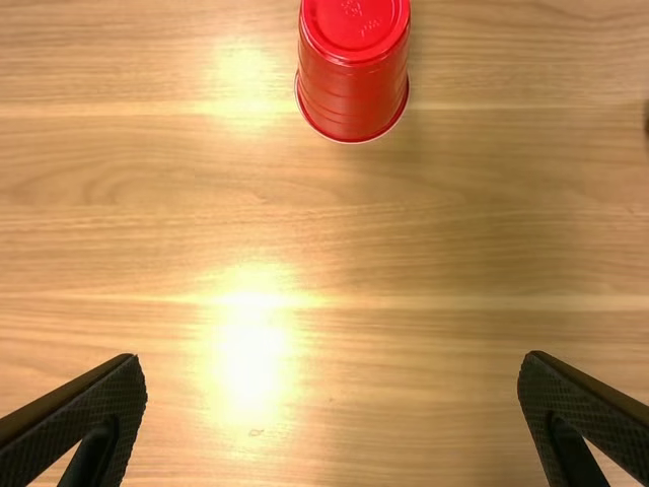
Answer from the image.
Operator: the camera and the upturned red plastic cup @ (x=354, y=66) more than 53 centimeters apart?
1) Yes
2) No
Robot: 2
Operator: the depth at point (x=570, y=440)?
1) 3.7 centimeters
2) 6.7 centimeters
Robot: 2
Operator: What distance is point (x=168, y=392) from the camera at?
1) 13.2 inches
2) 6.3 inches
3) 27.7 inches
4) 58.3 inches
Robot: 1
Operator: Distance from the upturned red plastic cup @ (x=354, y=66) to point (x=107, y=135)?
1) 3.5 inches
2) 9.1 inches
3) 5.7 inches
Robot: 2
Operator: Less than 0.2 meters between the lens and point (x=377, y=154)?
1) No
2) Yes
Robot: 1
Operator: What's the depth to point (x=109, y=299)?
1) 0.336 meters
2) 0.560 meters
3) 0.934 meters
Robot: 1
